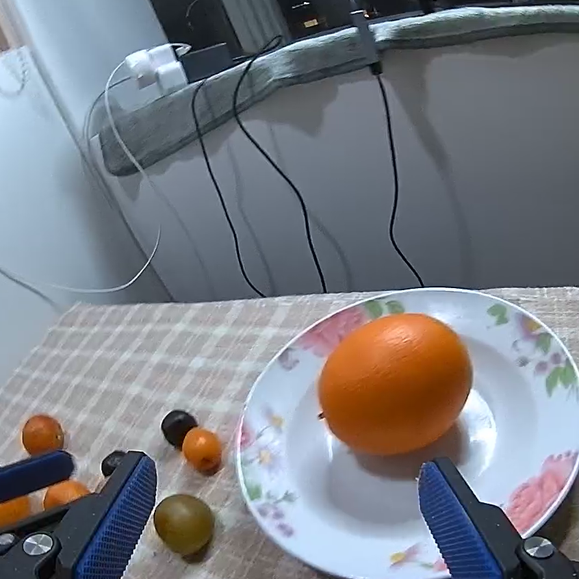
[INFO] estimated width of the big orange: 6.7 centimeters
[INFO] the white floral plate depth value: 13.7 centimeters
